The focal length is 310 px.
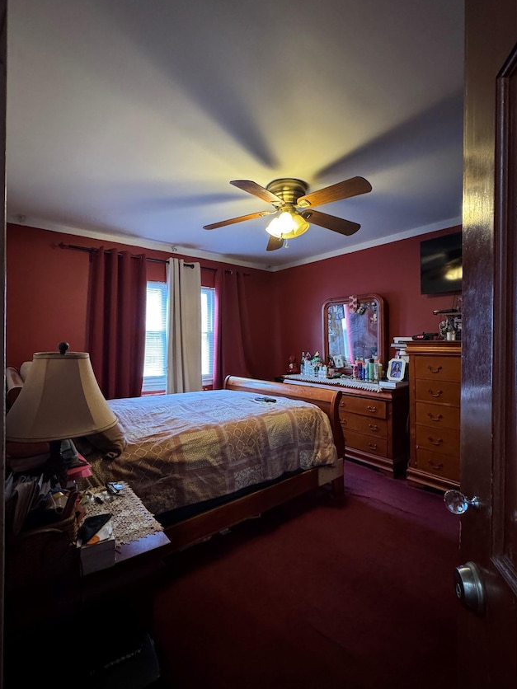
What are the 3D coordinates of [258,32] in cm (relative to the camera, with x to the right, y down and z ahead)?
(0, -120, 120)

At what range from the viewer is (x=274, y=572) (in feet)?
5.87

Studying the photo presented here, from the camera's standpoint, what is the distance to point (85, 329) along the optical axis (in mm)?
3394

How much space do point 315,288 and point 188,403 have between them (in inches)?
102

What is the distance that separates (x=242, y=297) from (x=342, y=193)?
2.76m

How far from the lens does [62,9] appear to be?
1120 millimetres

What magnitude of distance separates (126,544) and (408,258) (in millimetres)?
3593

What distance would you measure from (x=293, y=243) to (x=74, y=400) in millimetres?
3290

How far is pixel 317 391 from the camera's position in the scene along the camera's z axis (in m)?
2.71

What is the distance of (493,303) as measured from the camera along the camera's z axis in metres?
0.54

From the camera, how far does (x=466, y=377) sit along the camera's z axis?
0.64 m

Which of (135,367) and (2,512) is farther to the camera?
(135,367)

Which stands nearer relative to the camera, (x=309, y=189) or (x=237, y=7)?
(x=237, y=7)

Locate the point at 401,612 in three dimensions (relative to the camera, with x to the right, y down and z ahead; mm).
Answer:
(688, 1293, 1529)

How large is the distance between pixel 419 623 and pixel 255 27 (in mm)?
2621

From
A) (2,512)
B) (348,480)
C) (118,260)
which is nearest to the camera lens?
(2,512)

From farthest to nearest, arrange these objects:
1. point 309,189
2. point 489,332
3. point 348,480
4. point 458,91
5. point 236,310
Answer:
point 236,310, point 348,480, point 309,189, point 458,91, point 489,332

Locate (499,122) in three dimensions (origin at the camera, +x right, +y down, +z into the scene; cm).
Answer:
(40, -37, 52)

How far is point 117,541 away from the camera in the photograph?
1051 millimetres

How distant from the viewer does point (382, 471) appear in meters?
3.14

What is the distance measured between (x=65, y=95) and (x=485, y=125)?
183cm

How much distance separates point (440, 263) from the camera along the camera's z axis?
3106 millimetres

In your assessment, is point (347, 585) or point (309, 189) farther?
point (309, 189)
